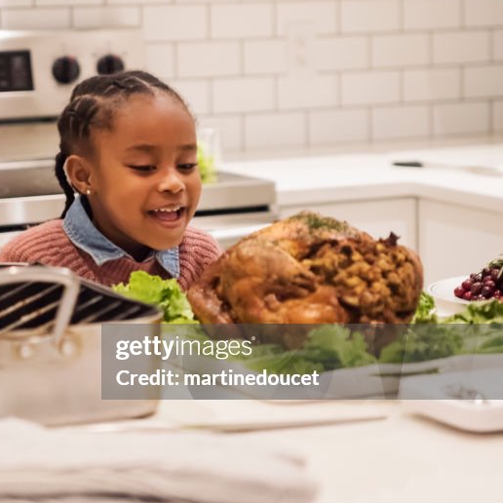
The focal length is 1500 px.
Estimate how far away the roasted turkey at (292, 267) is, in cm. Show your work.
Edges: (194, 284), (424, 282)
True size: about 25.5 cm
Size in pixels = sqrt((424 - 194)^2 + (284 - 282)^2) = 230 px
Depth = focal length * true size / size in pixels = 1500 * 25.5 / 230 = 166.3 cm
